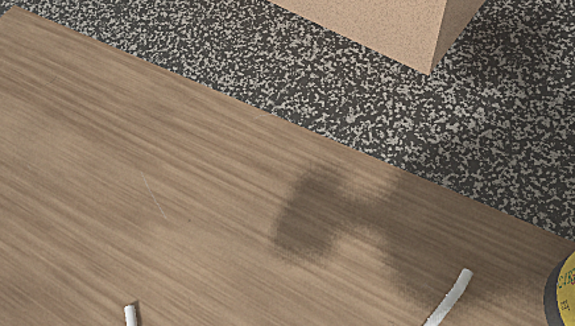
Which is further into the scene, point [505, 277] or point [377, 33]?

My answer is point [377, 33].

Is it point [44, 186] or point [367, 265] that's closer to the camera?

point [367, 265]

Estimate how far from the lens point [540, 197] is. I need it in cm.

I'd say 22.3 centimetres.

How far does point [202, 145] lie from the point of view of this shot, in cm?

26.2 centimetres from the camera.

What distance separates point [367, 265] from point [505, 277], in cm?

roughly 6.4 centimetres

If I drew a straight line from point [377, 33] to point [44, 186], how long would it be, in cm?

Roughly 21.3 centimetres.

Find the distance between point [37, 79] and the camera. I need it in cm.

That's 30.3 centimetres.

